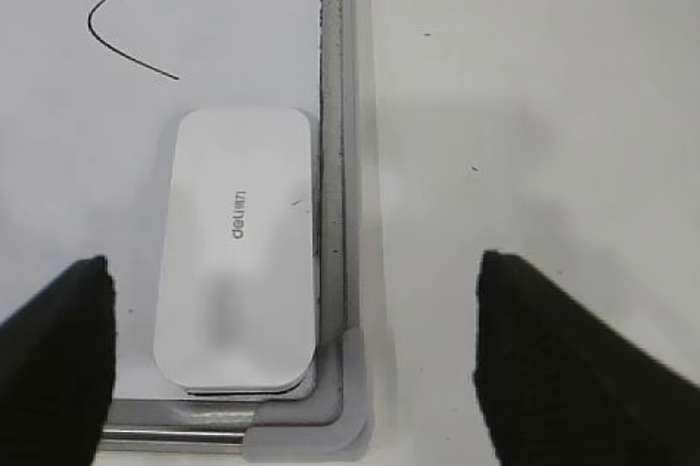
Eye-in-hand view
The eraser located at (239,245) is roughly 6.1 centimetres across.
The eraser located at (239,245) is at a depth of 29.2 centimetres.
